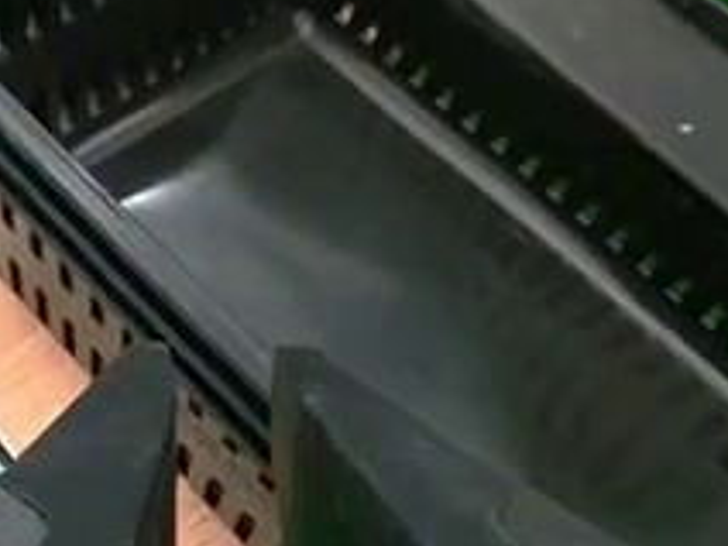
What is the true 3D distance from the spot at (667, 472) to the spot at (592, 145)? I get 5.4 centimeters.
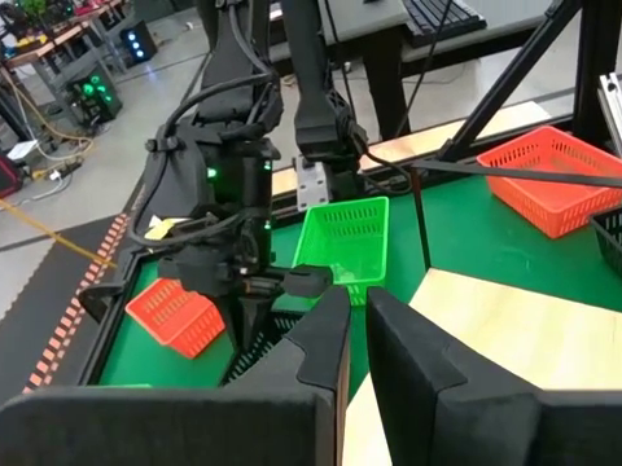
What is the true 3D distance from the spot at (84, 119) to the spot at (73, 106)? I get 15.1 centimeters.
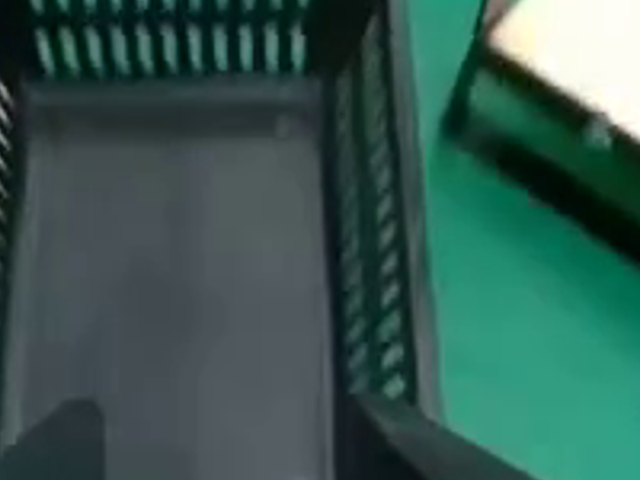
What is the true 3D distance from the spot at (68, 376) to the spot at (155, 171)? I get 6.2 centimeters.
